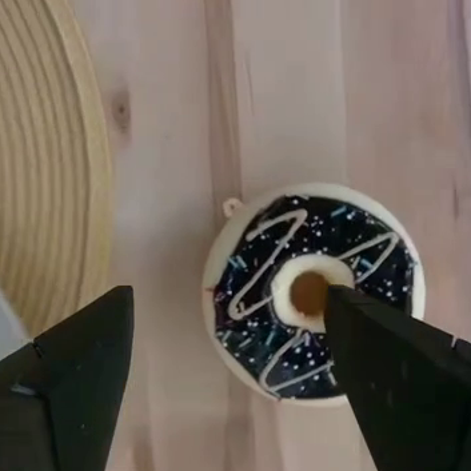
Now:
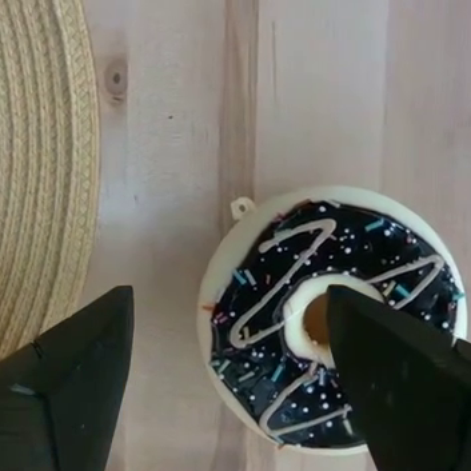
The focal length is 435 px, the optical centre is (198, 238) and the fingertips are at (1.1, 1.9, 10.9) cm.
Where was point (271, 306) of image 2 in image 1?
[260, 283]
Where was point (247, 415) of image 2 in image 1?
[248, 376]
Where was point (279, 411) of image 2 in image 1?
[274, 370]
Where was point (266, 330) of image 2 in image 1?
[257, 303]
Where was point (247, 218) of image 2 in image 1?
[236, 214]
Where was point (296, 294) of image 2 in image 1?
[280, 272]
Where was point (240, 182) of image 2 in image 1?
[230, 185]
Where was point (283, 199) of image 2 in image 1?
[264, 196]
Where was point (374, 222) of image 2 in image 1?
[337, 209]
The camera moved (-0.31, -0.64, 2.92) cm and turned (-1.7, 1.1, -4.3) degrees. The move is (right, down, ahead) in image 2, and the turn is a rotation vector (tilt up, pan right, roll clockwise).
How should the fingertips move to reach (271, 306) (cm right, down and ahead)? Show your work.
Match in image 1: (260, 283)
Lens distortion: small
Without the rotation = (260, 283) rotated by (1.7, -1.1, 4.3) degrees = (248, 274)
Disparity in y = 274 - 306 = -32 px
Pixels from centre = 274 - 238 = 36 px
Depth = (focal length * move down - pixels from centre * move ahead) / disparity = (435 * (-0.64) - 36 * 2.92) / (-32) = (-278.4 - 105.12) / (-32) = -383.52 / (-32) = 12.0 cm
Right of the camera = (x - centre x) * depth / focal length = (271 - 198) * 12.0 / 435 = 2.0 cm
Down from the camera = (y - centre y) * depth / focal length = (306 - 238) * 12.0 / 435 = 1.9 cm
From the fingertips = (right, down, depth) - fingertips = (2.0, 1.9, 12.0) - (1.1, 1.9, 10.9) = (0.9, 0.0, 1.1) cm
Is that point where the fingertips would close? maybe
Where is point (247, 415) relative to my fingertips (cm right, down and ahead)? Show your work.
Match in image 1: (248, 376)
Lens distortion: small
Without the rotation = (248, 376) rotated by (1.7, -1.1, 4.3) degrees = (229, 365)
Disparity in y = 365 - 415 = -50 px
Pixels from centre = 365 - 238 = 127 px
Depth = (focal length * move down - pixels from centre * move ahead) / disparity = (435 * (-0.64) - 127 * 2.92) / (-50) = (-278.4 - 370.84) / (-50) = -649.24 / (-50) = 13.0 cm
Right of the camera = (x - centre x) * depth / focal length = (247 - 198) * 13.0 / 435 = 1.5 cm
Down from the camera = (y - centre y) * depth / focal length = (415 - 238) * 13.0 / 435 = 5.3 cm
From the fingertips = (right, down, depth) - fingertips = (1.5, 5.3, 13.0) - (1.1, 1.9, 10.9) = (0.4, 3.4, 2.1) cm
Is that point where the fingertips would close? no
